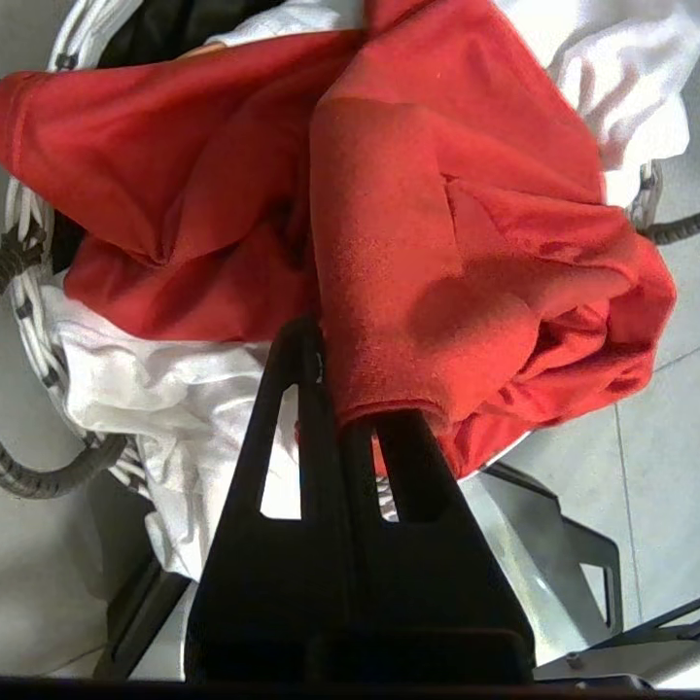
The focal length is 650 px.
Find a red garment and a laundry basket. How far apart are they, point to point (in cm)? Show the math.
Red garment: at (241, 124), depth ≈ 29.3 cm
Laundry basket: at (42, 234), depth ≈ 31.2 cm
Offset in the image plane ≈ 10.8 cm
Depth offset = 31.2 - 29.3 = 1.9 cm
Straight-line distance = sqrt(offset in the image plane^2 + depth offset^2) = sqrt(10.8^2 + 1.9^2) = 11.0 cm
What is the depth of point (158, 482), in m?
0.363
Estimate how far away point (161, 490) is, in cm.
36.4
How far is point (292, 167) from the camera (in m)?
0.295
